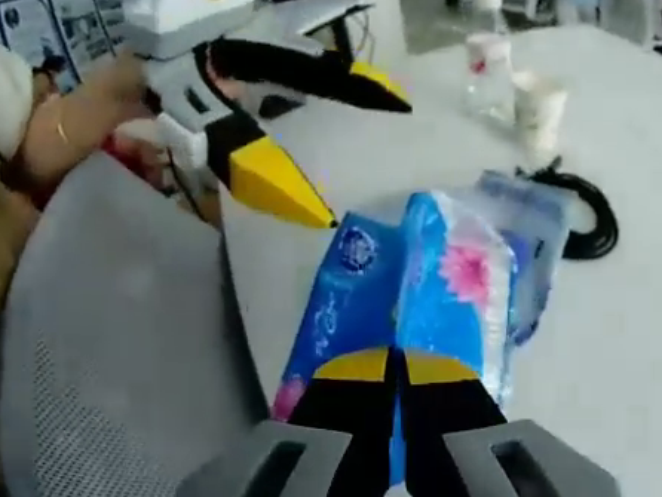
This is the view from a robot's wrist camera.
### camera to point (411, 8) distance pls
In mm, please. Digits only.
3368

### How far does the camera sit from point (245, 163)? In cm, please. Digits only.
12.0

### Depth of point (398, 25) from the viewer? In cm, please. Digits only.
160.7

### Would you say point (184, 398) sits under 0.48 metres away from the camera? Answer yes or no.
yes

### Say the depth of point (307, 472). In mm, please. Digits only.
53

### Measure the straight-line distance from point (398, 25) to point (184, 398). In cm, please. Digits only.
212.9

